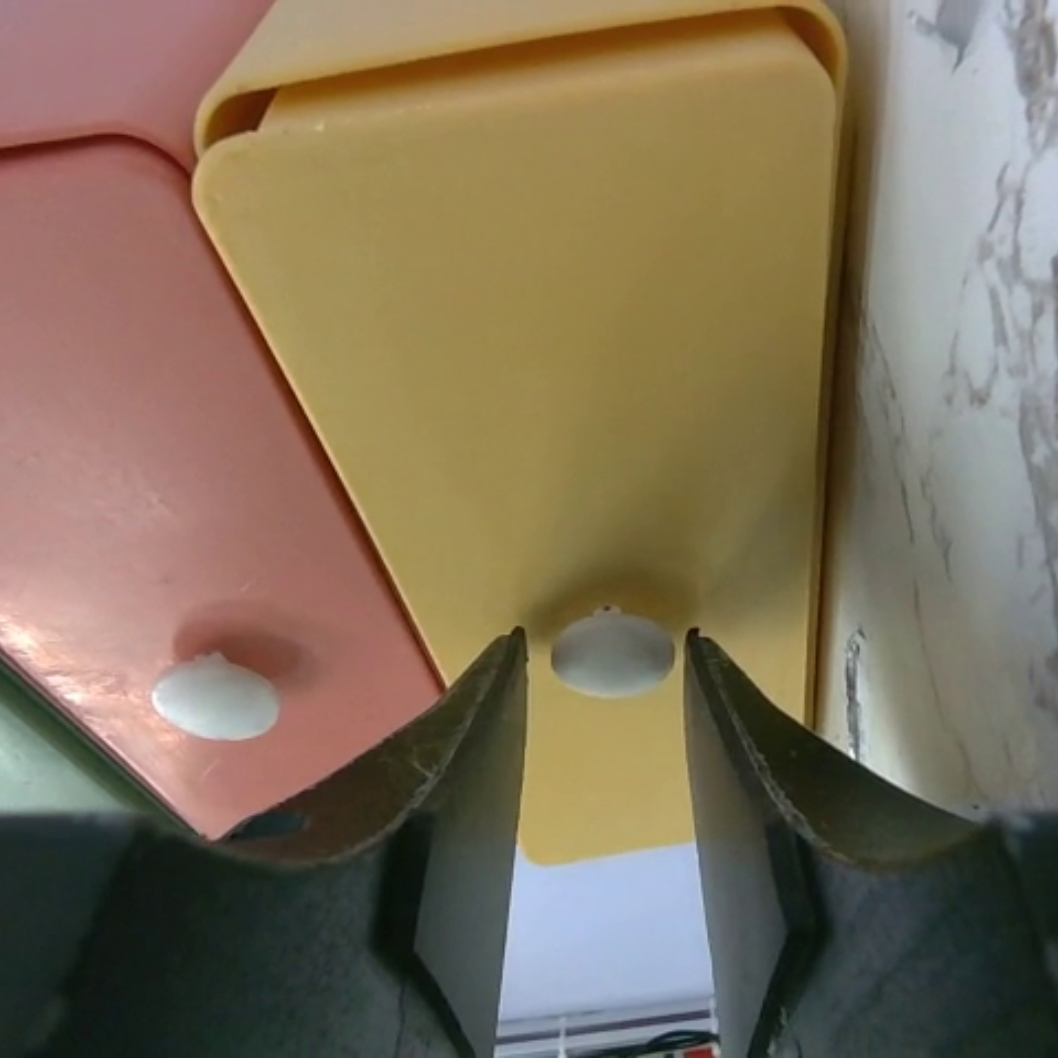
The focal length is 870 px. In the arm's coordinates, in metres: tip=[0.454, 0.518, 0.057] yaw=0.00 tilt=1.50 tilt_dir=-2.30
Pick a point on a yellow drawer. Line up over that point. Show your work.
Yellow drawer: pixel (556, 353)
Going straight down, the gripper lands at: (606, 651)
Error right in the image ≈ -0.049 m
Error up in the image ≈ 0.035 m
Image right, in the arm's axes = (cos(yaw), sin(yaw)) = (cos(0.00), sin(0.00)) = (1.000, 0.000)
Image up, in the arm's axes = (-sin(yaw), cos(yaw)) = (0.000, 1.000)
Move = error right × image right + error up × image up = -0.049 × (1.000, 0.000) + 0.035 × (0.000, 1.000) = (-0.049, 0.035) m
New position = tip + move = (0.454, 0.518) + (-0.049, 0.035) = (0.405, 0.553) m
Distance to move = √((-0.049)² + 0.035²) = 0.060 m
Already lined up (within 0.02 m)? 0.060 ≥ 0.02, so no
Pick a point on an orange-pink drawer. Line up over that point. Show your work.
Orange-pink drawer: pixel (93, 441)
Going straight down, the gripper lands at: (606, 651)
Error right in the image ≈ -0.045 m
Error up in the image ≈ 0.029 m
Image right, in the arm's axes = (cos(yaw), sin(yaw)) = (cos(0.00), sin(0.00)) = (1.000, 0.000)
Image up, in the arm's axes = (-sin(yaw), cos(yaw)) = (0.000, 1.000)
Move = error right × image right + error up × image up = -0.045 × (1.000, 0.000) + 0.029 × (0.000, 1.000) = (-0.045, 0.029) m
New position = tip + move = (0.454, 0.518) + (-0.045, 0.029) = (0.409, 0.547) m
Distance to move = √((-0.045)² + 0.029²) = 0.054 m
Already lined up (within 0.02 m)? 0.054 ≥ 0.02, so no
